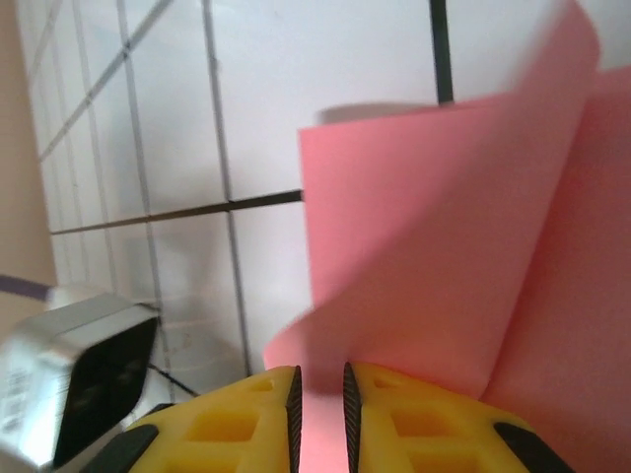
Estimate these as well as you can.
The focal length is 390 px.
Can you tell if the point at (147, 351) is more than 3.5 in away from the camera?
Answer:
yes
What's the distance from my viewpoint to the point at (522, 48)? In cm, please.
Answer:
7.2 cm
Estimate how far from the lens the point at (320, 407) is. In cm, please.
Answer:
10.5 cm
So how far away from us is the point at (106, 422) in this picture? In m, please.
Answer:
0.138 m
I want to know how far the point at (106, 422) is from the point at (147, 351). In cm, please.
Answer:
2.7 cm
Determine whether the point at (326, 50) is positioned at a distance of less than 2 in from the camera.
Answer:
no
